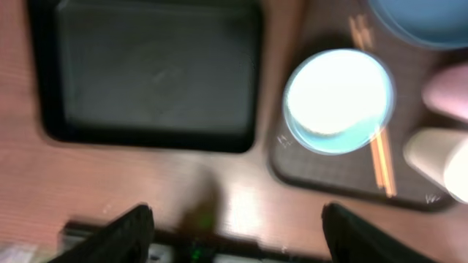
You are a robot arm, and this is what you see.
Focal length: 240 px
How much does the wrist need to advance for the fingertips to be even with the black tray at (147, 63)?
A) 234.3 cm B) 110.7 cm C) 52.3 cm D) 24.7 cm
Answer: D) 24.7 cm
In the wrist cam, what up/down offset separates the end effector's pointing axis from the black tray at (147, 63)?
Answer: 1.7 cm up
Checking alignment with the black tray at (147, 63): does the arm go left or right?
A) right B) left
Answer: B) left
